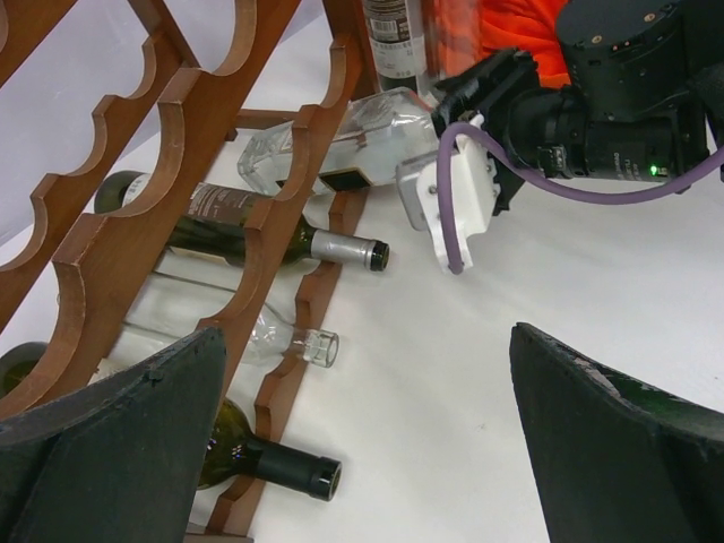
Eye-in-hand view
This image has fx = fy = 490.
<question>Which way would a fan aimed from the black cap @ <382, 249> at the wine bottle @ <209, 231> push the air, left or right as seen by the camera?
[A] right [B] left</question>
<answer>[B] left</answer>
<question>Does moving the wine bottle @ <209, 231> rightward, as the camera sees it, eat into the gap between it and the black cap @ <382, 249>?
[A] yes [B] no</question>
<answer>[A] yes</answer>
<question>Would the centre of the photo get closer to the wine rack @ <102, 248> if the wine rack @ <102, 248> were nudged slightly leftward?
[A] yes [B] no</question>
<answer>[B] no</answer>
